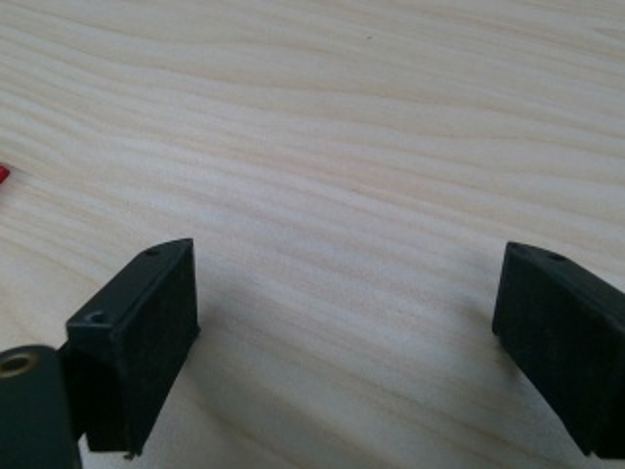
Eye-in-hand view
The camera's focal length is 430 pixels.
(1) When you look at this picture and think about how far things are from the camera, which would you say is nearer, the point at x=79, y=303 or the point at x=420, y=141?
Solution: the point at x=79, y=303
(2) does the point at x=584, y=442 exceed 160 mm in distance from the camera
(yes/no)
Solution: no
(3) Distance from the point at x=420, y=141 to the point at x=40, y=100 (millimeters)?
Solution: approx. 128 mm
(4) Depth estimate for the point at x=40, y=100, please. Measure in millimeters.
Solution: approx. 141 mm
(5) The point at x=286, y=413 is how far from the camera (millimeters)?
Solution: approx. 94 mm
(6) The point at x=47, y=301 closer than 200 mm to the lens? (yes/no)
Solution: yes
(7) What's the as-the-crow-flies distance from the point at x=79, y=303 to the point at x=584, y=442 (millimeters)?
Solution: approx. 110 mm
(8) Depth of the point at x=518, y=151 from the viewer (millimeters)?
Solution: approx. 134 mm
